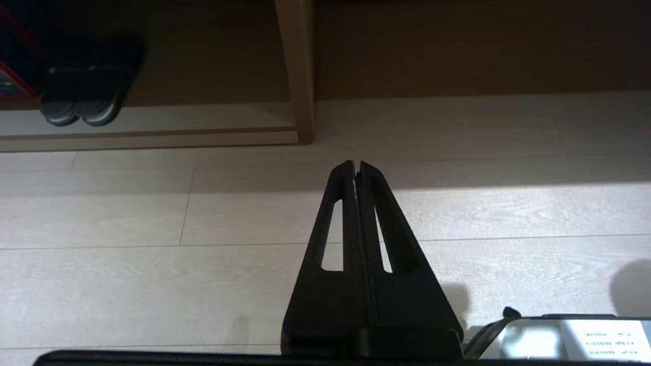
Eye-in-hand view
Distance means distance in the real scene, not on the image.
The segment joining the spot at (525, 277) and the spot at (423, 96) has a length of 49 centimeters.
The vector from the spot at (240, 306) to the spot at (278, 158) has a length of 35 centimeters.
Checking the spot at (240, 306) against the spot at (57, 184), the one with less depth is the spot at (240, 306).
